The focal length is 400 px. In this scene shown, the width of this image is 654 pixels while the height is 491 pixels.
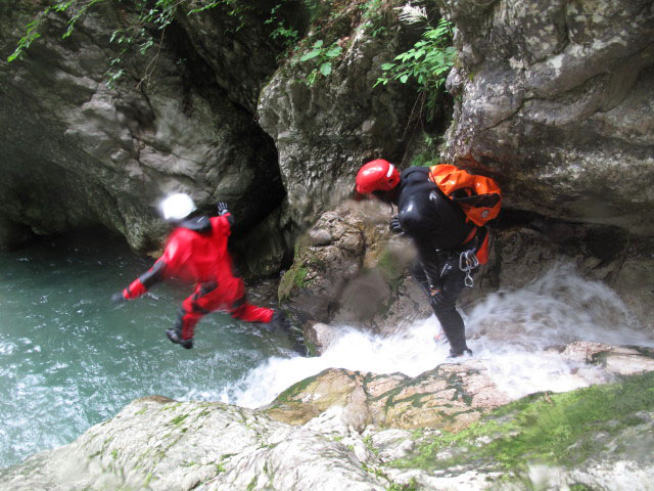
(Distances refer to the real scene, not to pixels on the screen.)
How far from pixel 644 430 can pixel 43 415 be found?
6949mm

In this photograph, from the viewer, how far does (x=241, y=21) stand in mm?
7047

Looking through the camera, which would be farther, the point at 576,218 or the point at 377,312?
the point at 377,312

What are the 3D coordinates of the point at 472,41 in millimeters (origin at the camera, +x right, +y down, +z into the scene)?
(1353, -1894, 3693)

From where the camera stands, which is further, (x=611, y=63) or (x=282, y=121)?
(x=282, y=121)

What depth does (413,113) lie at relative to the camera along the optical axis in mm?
5980

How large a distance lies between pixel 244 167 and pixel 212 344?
3.91 m

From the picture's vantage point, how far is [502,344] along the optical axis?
189 inches

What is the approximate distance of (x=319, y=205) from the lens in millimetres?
6953

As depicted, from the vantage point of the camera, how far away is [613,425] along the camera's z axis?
2068 millimetres

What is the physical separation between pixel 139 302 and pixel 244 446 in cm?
626

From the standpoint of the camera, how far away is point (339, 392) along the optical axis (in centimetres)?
454

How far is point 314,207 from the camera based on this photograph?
7.00m

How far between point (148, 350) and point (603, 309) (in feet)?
22.5

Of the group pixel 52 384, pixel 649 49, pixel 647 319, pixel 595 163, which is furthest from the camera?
pixel 52 384

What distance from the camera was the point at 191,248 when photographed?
4.67m

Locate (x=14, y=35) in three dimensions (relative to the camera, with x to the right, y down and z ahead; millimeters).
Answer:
(-5866, -3946, 7469)

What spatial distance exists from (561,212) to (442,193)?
1.67 m

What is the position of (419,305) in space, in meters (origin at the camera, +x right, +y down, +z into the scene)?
(1.38, 0.89, 5.93)

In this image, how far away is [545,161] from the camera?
391 centimetres

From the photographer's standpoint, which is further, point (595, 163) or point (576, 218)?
point (576, 218)

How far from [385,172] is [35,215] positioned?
473 inches

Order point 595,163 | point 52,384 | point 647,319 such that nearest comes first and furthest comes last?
point 595,163 < point 647,319 < point 52,384
